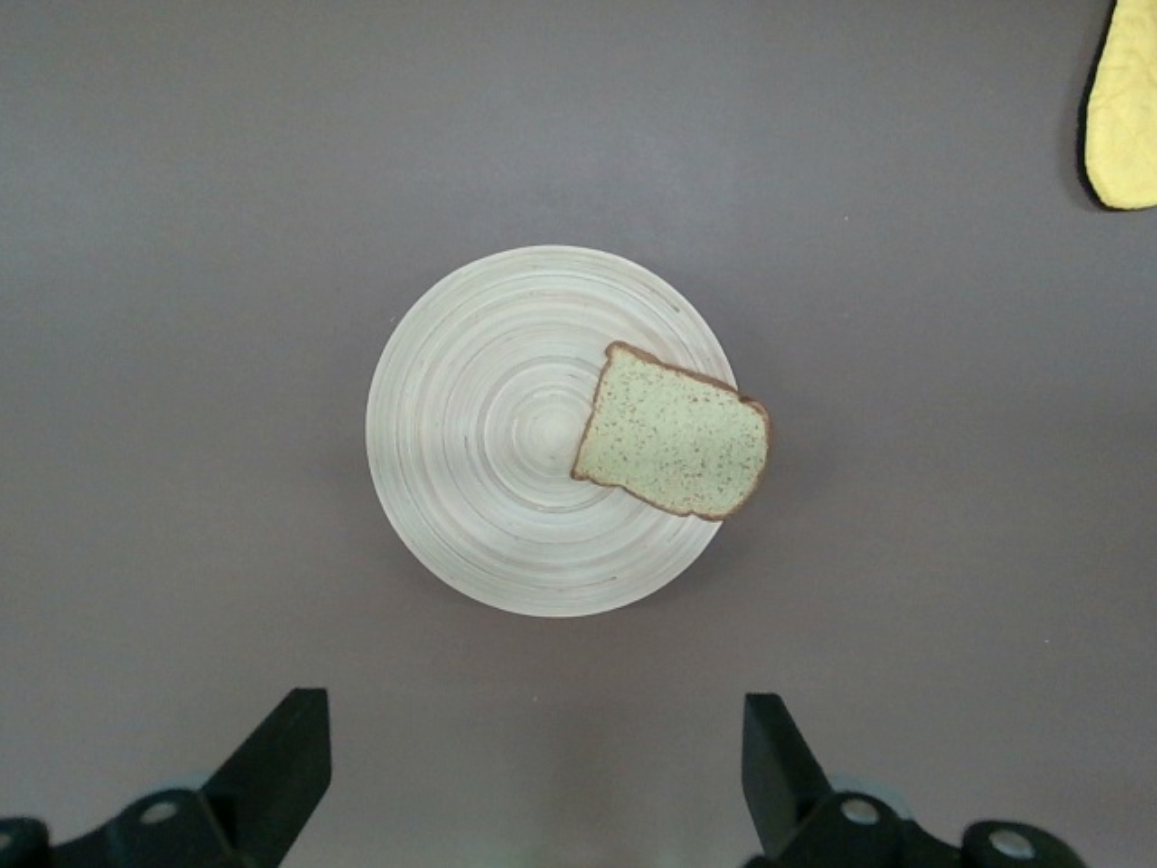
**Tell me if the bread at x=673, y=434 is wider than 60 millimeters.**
Yes

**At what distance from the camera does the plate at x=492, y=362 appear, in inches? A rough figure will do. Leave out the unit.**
22

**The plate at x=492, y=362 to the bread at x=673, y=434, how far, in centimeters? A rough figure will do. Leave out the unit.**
16

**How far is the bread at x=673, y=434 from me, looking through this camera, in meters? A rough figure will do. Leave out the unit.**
0.54

